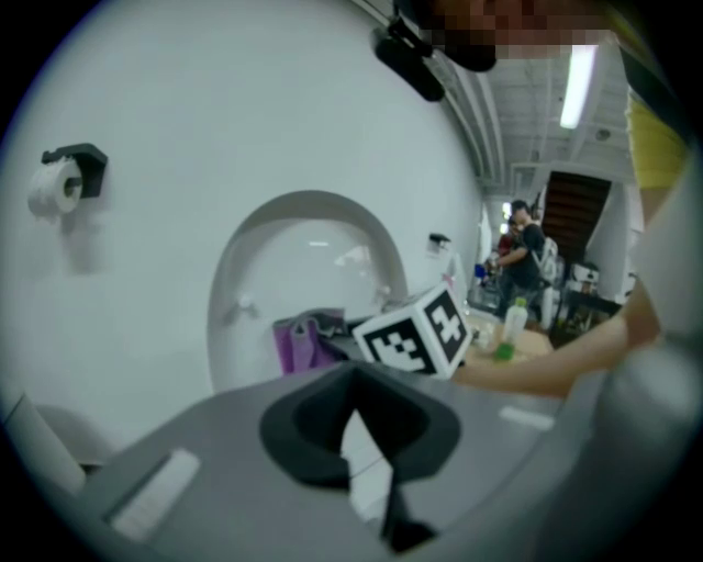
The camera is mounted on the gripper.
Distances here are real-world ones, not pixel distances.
The estimated distance from pixel (x=430, y=177) to pixel (x=497, y=234) is 4529 mm.
The range offset of pixel (x=430, y=177) beyond pixel (x=331, y=138) is 523 mm.
Of the two, pixel (x=460, y=225) and pixel (x=287, y=209), the farther is pixel (x=460, y=225).
